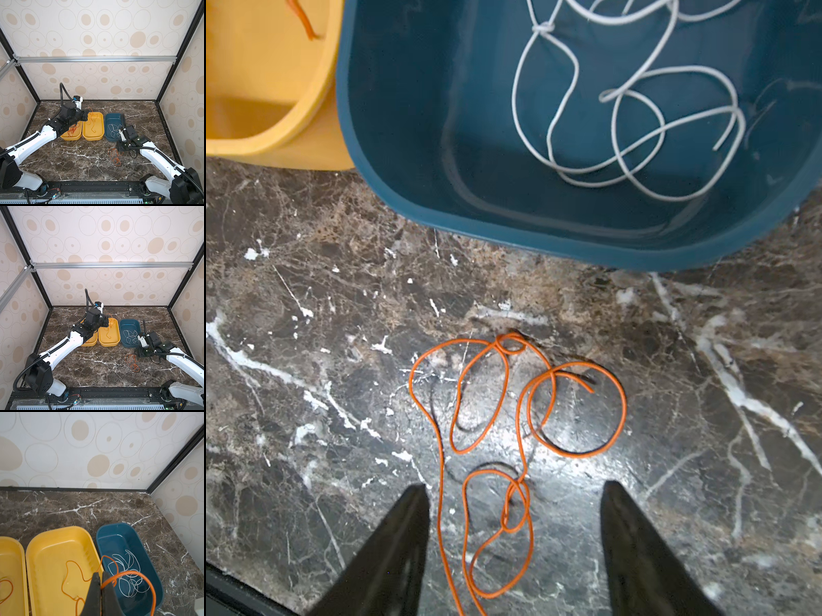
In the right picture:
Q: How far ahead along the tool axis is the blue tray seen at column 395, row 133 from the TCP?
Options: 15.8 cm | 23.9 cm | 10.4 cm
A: 10.4 cm
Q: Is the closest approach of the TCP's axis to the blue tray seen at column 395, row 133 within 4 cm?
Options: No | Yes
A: No
